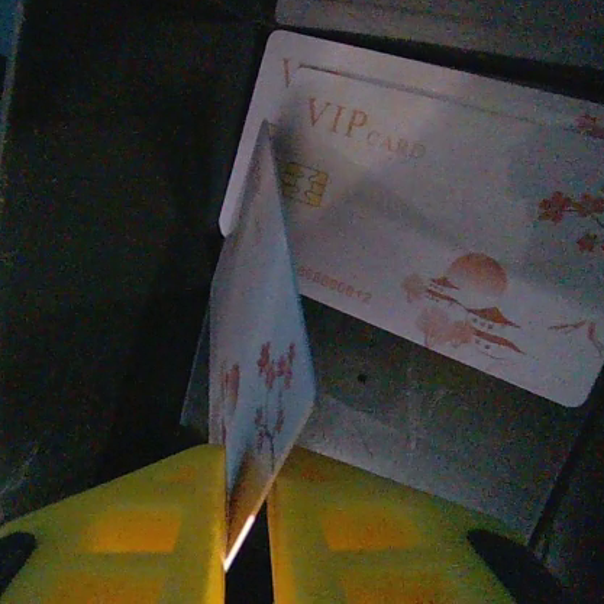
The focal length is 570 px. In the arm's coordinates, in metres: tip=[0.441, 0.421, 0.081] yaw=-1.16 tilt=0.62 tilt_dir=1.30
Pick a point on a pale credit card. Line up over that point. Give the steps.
Pale credit card: at (259, 372)
Going straight down, the gripper lands at: (358, 380)
Error right in the image ~ 0.002 m
Error up in the image ~ 0.018 m
Image right, in the arm's axes = (cos(yaw), sin(yaw)) = (cos(-1.16), sin(-1.16)) = (0.399, -0.917)
Image up, in the arm's axes = (-sin(yaw), cos(yaw)) = (0.917, 0.399)
Move = error right * image right + error up * image up = 0.002 * (0.399, -0.917) + 0.018 * (0.917, 0.399) = (0.017, 0.005) m
Target = tip + move = (0.441, 0.421) + (0.017, 0.005) = (0.458, 0.426) m
Length of the move = sqrt(0.017**2 + 0.005**2) = 0.018 m
Lined up to begin with (within 0.02 m)? 0.018 < 0.02, so yes
